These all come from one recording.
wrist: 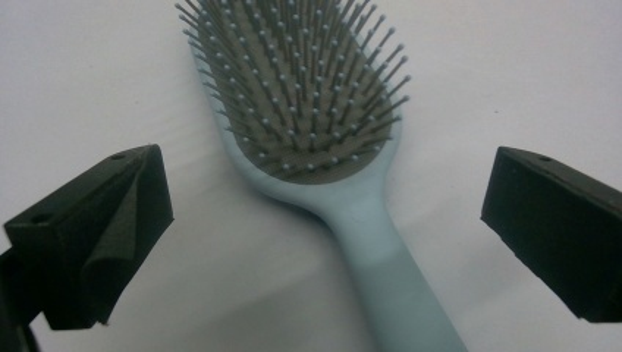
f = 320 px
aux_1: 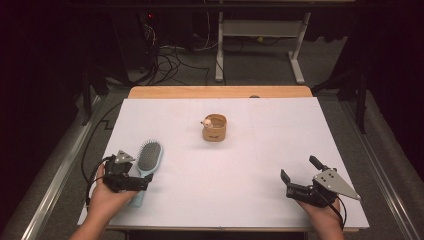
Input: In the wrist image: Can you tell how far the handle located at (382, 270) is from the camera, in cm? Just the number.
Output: 10.2
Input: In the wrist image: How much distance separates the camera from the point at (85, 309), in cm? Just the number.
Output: 5.6
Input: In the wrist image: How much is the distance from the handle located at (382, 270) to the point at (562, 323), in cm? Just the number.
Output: 7.5
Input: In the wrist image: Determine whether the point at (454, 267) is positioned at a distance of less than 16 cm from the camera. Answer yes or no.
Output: yes
